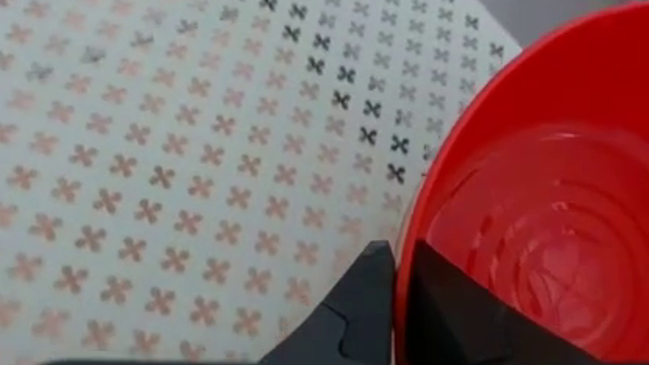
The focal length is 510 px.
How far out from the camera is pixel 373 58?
0.602 feet

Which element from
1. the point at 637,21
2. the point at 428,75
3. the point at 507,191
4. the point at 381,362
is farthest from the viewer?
the point at 428,75

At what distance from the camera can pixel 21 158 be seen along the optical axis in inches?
5.49

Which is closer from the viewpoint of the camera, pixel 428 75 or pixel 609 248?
pixel 609 248

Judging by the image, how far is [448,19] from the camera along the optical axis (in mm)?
201

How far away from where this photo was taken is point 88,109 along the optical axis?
15.0 centimetres

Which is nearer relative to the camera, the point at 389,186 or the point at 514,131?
the point at 514,131

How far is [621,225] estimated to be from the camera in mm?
138

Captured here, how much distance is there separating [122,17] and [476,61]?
129 mm

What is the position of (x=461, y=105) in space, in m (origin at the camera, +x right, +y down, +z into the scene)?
(0.050, -0.028, 0.182)

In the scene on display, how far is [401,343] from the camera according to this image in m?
0.089

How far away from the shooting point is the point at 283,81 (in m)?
0.170

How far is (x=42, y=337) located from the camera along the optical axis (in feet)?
0.397

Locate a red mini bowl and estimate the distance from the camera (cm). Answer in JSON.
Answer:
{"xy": [573, 248], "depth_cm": 13.4}

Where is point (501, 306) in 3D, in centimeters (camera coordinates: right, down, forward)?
(2.6, 1.8, 7.2)

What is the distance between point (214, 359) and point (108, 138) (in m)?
0.070

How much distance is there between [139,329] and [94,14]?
0.339 ft

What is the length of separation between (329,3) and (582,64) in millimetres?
102
